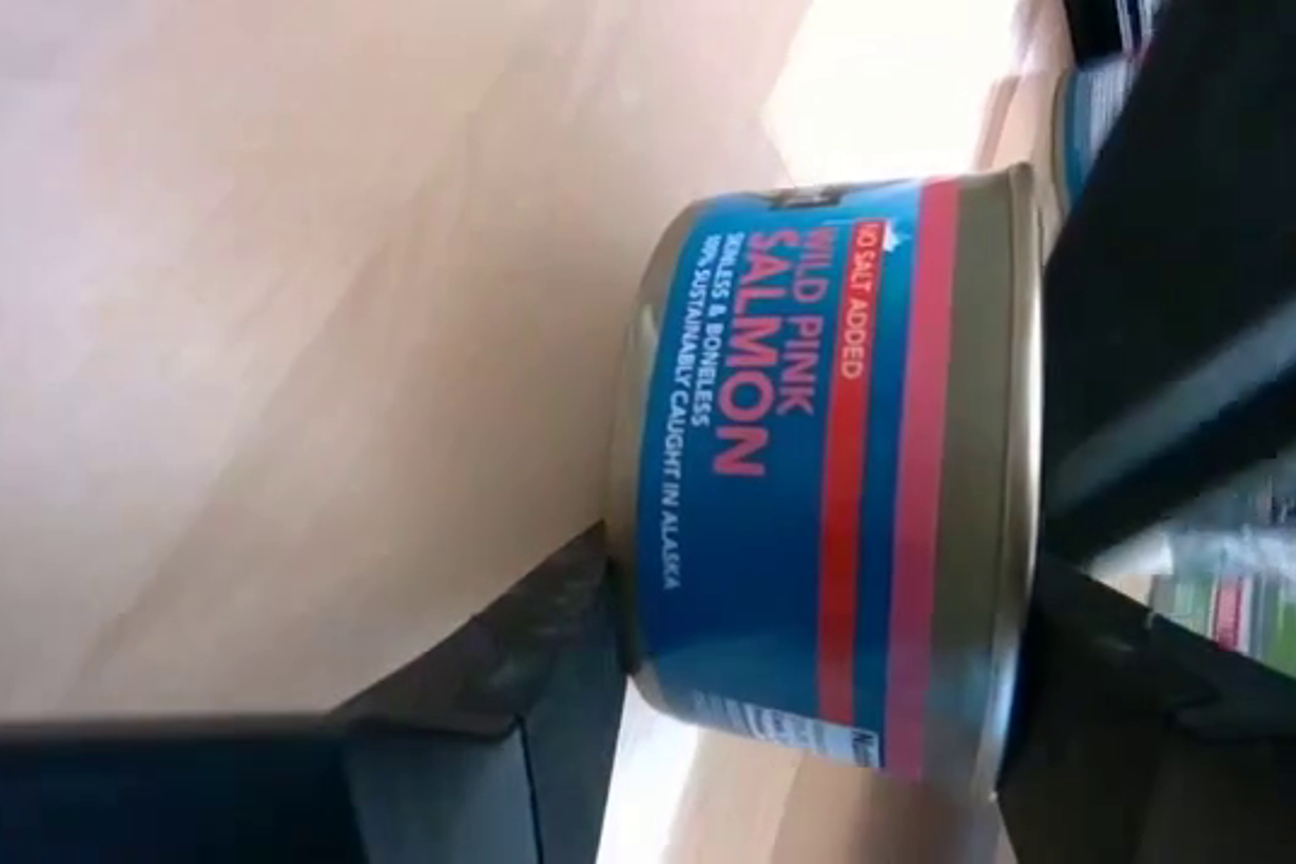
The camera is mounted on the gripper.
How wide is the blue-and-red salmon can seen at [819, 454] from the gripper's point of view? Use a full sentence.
Width-wise, the blue-and-red salmon can seen at [819, 454] comes in at 42 mm.
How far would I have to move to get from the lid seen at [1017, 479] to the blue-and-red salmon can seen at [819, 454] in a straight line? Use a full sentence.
A straight line from the lid seen at [1017, 479] to the blue-and-red salmon can seen at [819, 454] would be 18 mm long.
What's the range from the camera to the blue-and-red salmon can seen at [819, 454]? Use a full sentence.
The distance from the camera to the blue-and-red salmon can seen at [819, 454] is 77 mm.
